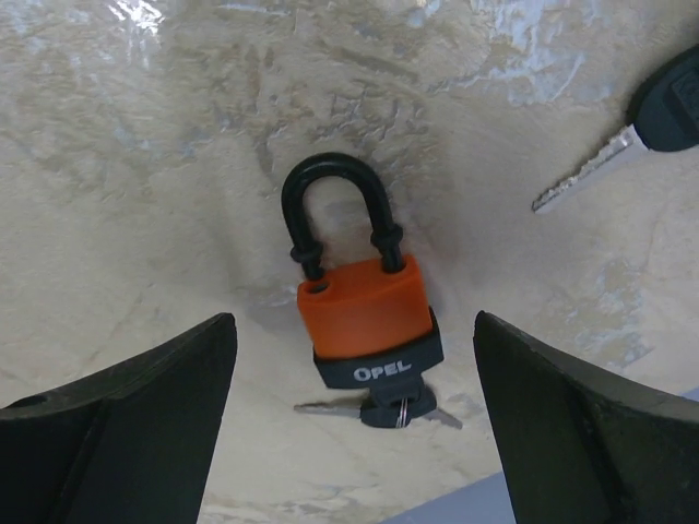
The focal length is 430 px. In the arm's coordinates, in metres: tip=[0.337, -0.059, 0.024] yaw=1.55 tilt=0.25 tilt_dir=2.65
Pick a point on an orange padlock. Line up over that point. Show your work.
Orange padlock: at (364, 311)
Spot straight below the gripper: (354, 320)
Gap right in the image ≈ 0.003 m
Gap up in the image ≈ 0.008 m
Image right, in the arm's axes = (cos(yaw), sin(yaw)) = (cos(1.55), sin(1.55)) = (0.021, 1.000)
Image up, in the arm's axes = (-sin(yaw), cos(yaw)) = (-1.000, 0.021)
Move = gap right × image right + gap up × image up = 0.003 × (0.021, 1.000) + 0.008 × (-1.000, 0.021) = (-0.008, 0.003) m
Target = tip + move = (0.337, -0.059) + (-0.008, 0.003) = (0.329, -0.056) m
Length of the move = √((-0.008)² + 0.003²) = 0.009 m
Already lined up (within 0.02 m)? 0.009 < 0.02, so yes
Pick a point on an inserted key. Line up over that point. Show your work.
Inserted key: at (382, 413)
Spot straight below the gripper: (354, 320)
Gap right in the image ≈ 0.012 m
Gap up in the image ≈ -0.061 m
Image right, in the arm's axes = (cos(yaw), sin(yaw)) = (cos(1.55), sin(1.55)) = (0.021, 1.000)
Image up, in the arm's axes = (-sin(yaw), cos(yaw)) = (-1.000, 0.021)
Move = gap right × image right + gap up × image up = 0.012 × (0.021, 1.000) + (-0.061) × (-1.000, 0.021) = (0.061, 0.011) m
Target = tip + move = (0.337, -0.059) + (0.061, 0.011) = (0.398, -0.048) m
Length of the move = √(0.061² + 0.011²) = 0.062 m
Already lined up (within 0.02 m)? 0.062 ≥ 0.02, so no
